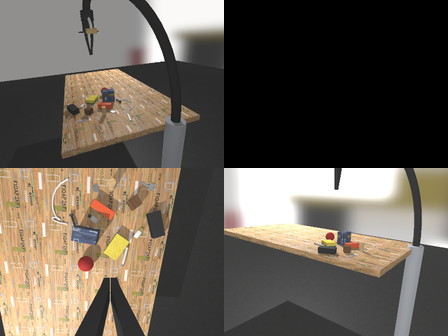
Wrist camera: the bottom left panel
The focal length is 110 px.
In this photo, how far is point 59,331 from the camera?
0.537 m

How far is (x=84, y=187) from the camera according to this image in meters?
0.381

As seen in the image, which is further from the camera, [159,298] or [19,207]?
[159,298]

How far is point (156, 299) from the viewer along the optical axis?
1387 millimetres

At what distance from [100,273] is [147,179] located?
37.3 cm

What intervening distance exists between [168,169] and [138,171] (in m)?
0.094

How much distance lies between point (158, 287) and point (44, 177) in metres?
1.397

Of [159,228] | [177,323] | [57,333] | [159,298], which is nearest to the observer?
[159,228]

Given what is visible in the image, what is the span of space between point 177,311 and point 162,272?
58.6 cm

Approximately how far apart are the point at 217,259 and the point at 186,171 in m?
0.972

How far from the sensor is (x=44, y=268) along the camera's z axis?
455 millimetres

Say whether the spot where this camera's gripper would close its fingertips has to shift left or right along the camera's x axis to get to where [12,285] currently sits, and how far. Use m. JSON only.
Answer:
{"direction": "left", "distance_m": 0.407}

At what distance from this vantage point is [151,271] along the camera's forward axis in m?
0.461

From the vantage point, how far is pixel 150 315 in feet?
1.693

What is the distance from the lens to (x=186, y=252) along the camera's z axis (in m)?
1.236

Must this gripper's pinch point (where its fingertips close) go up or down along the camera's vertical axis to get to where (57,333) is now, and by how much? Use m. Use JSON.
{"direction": "down", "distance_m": 0.348}

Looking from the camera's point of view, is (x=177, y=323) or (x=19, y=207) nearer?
(x=19, y=207)

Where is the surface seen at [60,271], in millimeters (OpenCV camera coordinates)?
(-204, 76, 458)

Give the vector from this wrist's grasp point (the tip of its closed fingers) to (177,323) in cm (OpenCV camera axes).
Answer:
(84.7, 88.9, 135.4)

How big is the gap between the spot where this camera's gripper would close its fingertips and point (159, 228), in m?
0.328

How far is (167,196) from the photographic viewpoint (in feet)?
1.280

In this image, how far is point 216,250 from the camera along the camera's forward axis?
4.044 ft

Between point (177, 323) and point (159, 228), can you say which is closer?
point (159, 228)

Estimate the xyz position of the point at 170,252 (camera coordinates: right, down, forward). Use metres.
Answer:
(0.624, 0.002, 1.235)

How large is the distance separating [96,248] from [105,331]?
403mm

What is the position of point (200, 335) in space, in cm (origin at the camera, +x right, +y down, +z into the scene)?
(118.6, 111.6, 153.5)

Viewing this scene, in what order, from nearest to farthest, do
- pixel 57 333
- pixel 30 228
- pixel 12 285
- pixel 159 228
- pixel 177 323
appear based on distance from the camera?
pixel 159 228 → pixel 30 228 → pixel 12 285 → pixel 57 333 → pixel 177 323
